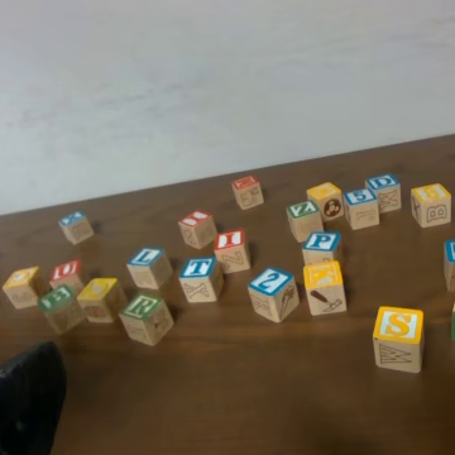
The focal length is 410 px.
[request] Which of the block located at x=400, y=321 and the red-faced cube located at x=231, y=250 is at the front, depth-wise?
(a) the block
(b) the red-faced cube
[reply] (a) the block
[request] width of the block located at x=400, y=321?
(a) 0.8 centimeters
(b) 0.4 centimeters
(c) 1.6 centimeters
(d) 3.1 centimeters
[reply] (d) 3.1 centimeters
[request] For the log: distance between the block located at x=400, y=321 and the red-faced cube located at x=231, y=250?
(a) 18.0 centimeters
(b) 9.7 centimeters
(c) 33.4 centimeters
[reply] (a) 18.0 centimeters
